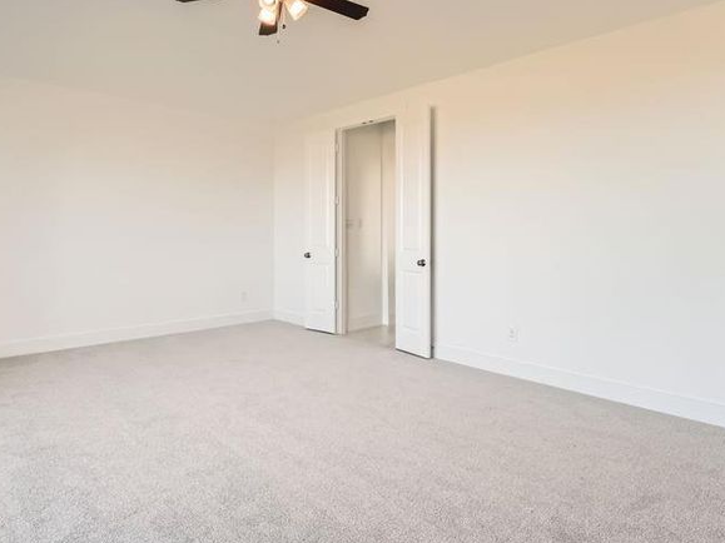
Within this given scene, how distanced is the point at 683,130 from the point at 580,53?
3.07 ft

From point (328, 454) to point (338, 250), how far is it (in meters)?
3.27

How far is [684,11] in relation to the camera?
3.33m

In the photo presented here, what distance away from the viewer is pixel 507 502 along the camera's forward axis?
2391 mm

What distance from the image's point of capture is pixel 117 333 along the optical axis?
5130 millimetres

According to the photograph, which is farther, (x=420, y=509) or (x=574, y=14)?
(x=574, y=14)

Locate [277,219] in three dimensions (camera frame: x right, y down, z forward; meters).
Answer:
(-1.17, -0.72, 6.53)

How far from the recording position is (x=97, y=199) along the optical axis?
16.0 feet

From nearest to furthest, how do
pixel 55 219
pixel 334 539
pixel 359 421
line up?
pixel 334 539, pixel 359 421, pixel 55 219

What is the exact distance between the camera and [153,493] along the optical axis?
2.29 metres

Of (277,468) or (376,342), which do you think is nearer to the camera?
(277,468)

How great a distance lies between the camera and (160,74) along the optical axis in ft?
15.0

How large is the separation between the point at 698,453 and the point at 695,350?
0.76 metres

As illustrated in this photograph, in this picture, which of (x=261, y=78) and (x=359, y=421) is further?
(x=261, y=78)

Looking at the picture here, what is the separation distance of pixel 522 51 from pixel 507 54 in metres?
0.12

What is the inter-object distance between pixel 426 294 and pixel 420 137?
1.51 m

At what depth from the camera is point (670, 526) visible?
2281mm

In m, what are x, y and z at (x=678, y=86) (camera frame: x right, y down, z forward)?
(2.06, -1.24, 3.42)

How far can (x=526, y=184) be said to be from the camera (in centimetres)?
418

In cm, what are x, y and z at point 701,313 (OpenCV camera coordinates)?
(216, 25, 347)

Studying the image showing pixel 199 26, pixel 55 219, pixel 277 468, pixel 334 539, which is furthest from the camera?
pixel 55 219

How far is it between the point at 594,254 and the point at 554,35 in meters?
1.67

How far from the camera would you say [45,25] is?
3.54 m
